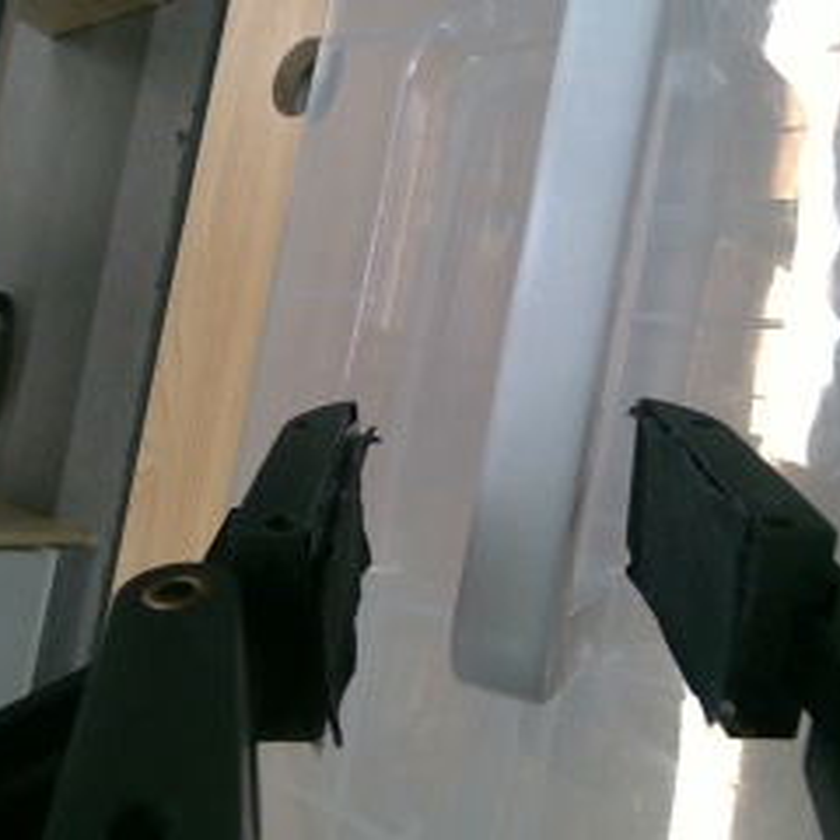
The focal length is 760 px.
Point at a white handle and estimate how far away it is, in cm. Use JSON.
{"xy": [544, 369], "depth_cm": 9.3}
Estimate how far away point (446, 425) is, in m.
0.366
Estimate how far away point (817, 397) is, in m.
0.277
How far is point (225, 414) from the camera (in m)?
0.455
